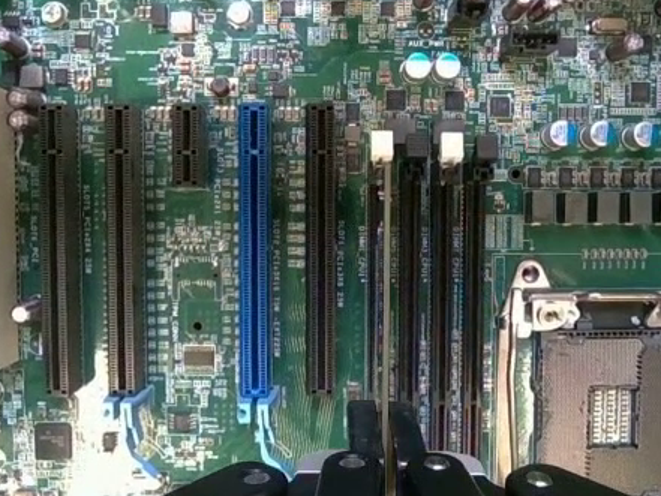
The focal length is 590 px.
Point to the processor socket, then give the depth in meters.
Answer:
(615, 399), 0.192 meters

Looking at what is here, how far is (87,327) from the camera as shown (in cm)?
19.0

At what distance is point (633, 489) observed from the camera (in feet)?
0.633

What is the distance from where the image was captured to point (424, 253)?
7.44 inches

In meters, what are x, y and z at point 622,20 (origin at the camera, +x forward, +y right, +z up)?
(0.186, 0.094, 0.073)

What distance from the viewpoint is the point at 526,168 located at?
189 millimetres

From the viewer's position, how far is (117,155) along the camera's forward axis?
182 mm

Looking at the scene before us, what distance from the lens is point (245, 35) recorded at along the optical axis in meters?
0.187

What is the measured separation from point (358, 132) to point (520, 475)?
0.117 meters

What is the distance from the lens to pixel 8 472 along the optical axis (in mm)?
193

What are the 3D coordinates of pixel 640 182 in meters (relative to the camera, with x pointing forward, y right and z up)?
(0.190, 0.101, 0.022)

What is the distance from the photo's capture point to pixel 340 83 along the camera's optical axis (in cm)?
18.8

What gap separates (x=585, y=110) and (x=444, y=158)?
0.180 feet

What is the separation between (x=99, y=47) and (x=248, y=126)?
55 mm

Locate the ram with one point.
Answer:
(385, 367)

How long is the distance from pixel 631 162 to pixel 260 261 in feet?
0.407
